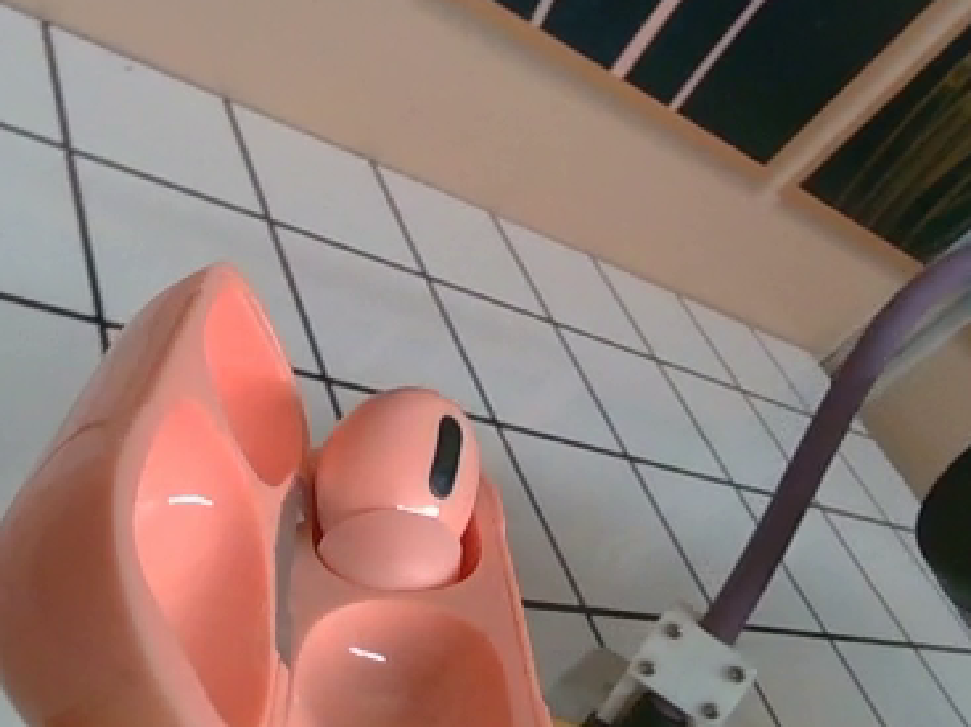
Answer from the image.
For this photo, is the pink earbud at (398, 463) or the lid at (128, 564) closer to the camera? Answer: The lid
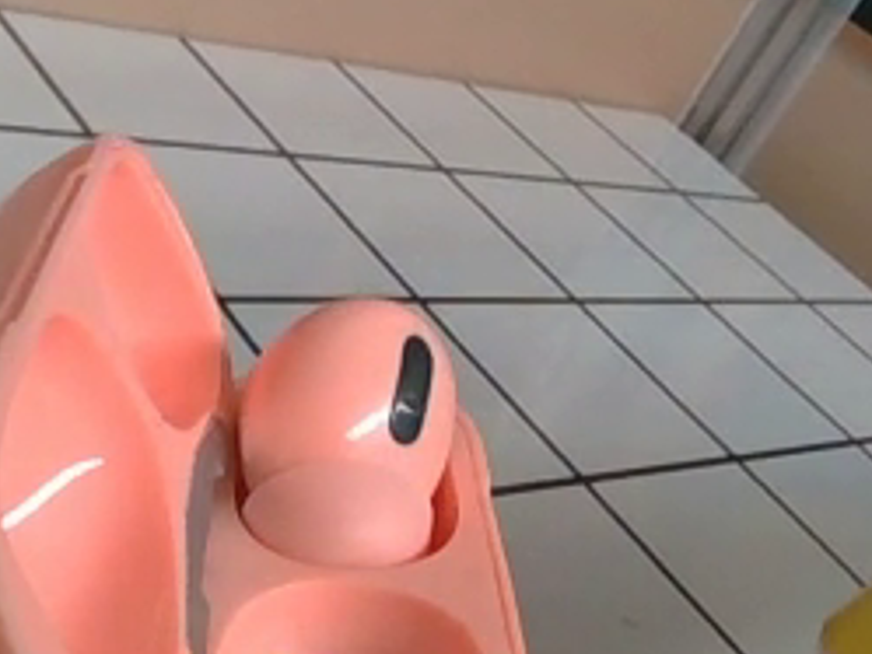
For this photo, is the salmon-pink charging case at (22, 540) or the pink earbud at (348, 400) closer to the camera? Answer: The salmon-pink charging case
